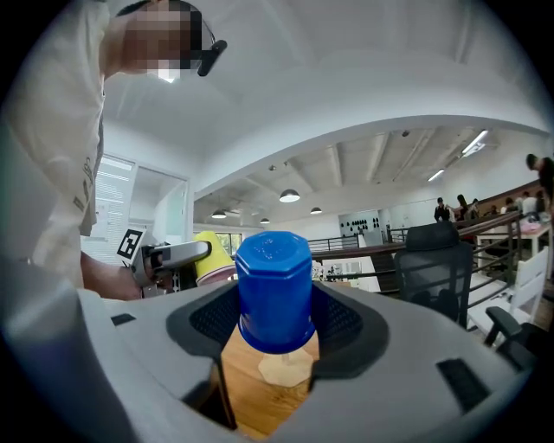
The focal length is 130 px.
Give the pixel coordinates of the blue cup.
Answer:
(274,290)

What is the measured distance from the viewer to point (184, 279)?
20.0 cm

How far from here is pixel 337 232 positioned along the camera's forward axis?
637.9 cm

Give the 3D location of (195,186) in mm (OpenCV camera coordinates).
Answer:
(-1599, -617, 2220)

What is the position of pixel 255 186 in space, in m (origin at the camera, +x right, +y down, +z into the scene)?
(-0.974, -1.382, 5.463)

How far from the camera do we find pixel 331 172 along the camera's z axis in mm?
5119

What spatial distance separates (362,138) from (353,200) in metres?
3.518

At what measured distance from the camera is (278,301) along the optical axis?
2.95 inches

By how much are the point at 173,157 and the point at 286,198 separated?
2.596 metres

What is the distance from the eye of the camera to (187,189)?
2.072m

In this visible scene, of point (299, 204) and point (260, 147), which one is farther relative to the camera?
point (299, 204)

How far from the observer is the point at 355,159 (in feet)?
13.667

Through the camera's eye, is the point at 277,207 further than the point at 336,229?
Yes

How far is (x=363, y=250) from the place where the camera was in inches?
39.71

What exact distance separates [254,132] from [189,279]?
2048 mm

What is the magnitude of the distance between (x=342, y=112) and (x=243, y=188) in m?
4.932

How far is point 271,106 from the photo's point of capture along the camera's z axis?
1619mm

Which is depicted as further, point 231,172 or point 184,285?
point 231,172
